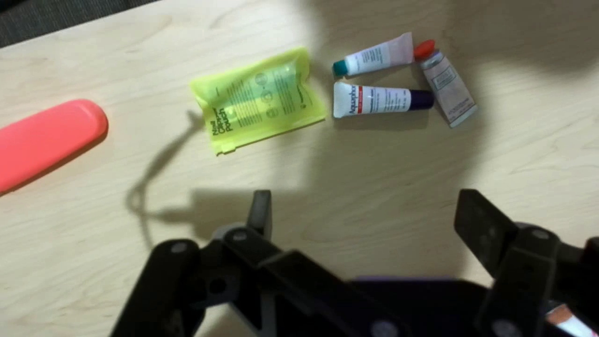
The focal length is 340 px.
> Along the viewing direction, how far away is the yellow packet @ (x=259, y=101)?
about 10.8 in
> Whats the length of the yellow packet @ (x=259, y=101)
about 3.5 in
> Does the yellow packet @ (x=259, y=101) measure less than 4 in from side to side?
yes
